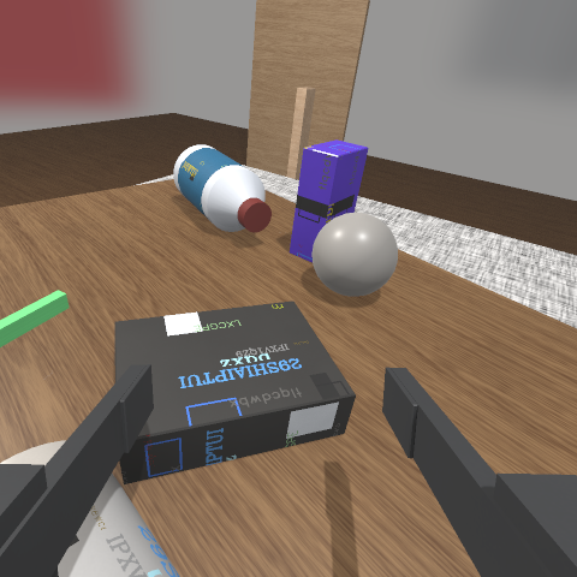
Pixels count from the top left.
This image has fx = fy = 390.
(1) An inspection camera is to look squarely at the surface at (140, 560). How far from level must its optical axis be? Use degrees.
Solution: 50
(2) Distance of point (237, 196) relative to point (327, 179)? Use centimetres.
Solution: 8.9
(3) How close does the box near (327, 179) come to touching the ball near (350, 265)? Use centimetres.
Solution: 1.0
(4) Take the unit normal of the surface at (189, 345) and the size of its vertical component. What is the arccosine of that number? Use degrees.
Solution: 0
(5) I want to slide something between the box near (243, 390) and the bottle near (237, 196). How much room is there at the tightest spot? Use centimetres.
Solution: 12.9
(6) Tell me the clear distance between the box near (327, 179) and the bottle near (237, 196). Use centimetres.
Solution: 2.3
